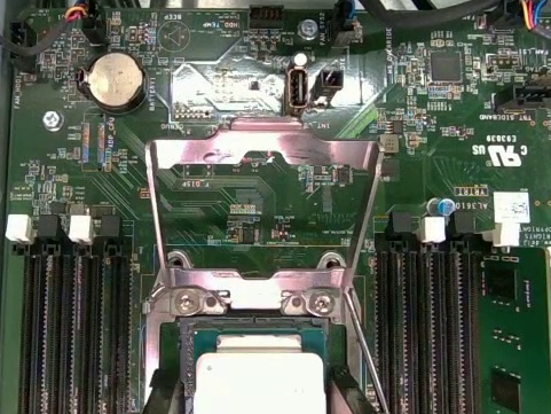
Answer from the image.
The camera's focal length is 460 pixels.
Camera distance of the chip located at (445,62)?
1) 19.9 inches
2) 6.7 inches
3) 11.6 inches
2)

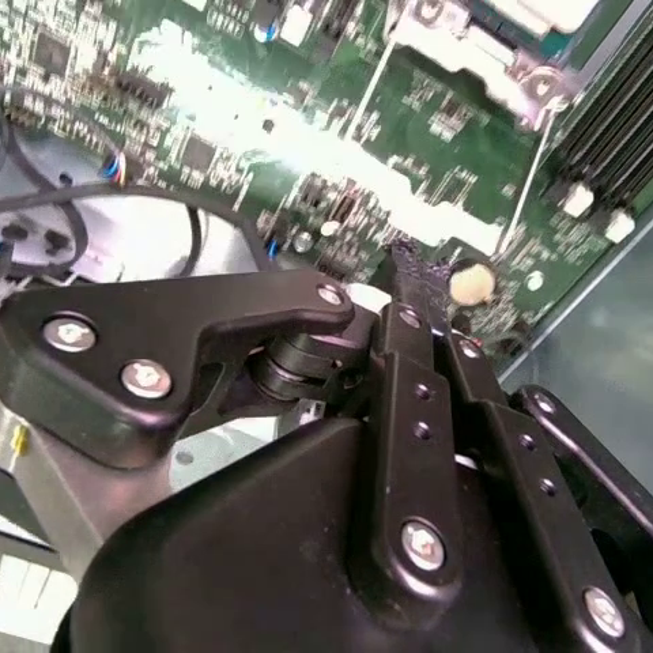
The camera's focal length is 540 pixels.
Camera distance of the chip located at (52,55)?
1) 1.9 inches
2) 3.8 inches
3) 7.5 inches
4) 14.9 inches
3)

